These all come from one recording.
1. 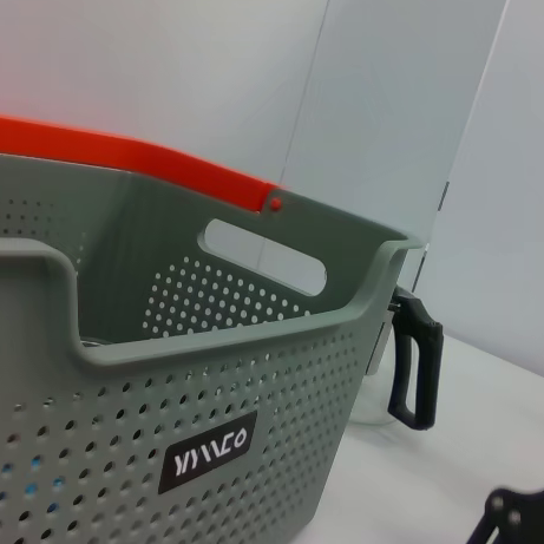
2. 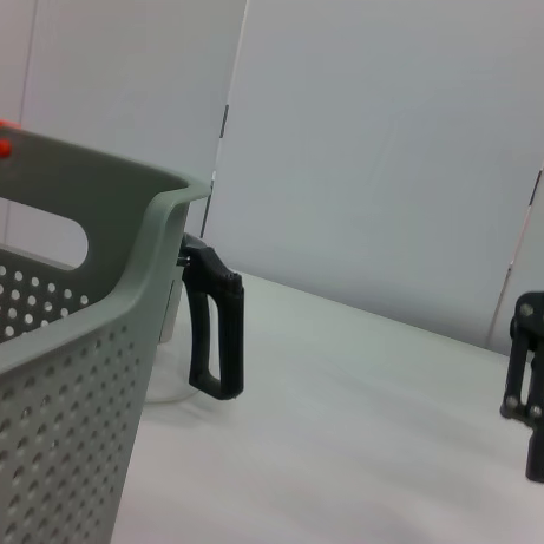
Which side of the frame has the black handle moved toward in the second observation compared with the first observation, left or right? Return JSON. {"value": "left"}
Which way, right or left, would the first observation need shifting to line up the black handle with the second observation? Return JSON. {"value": "left"}
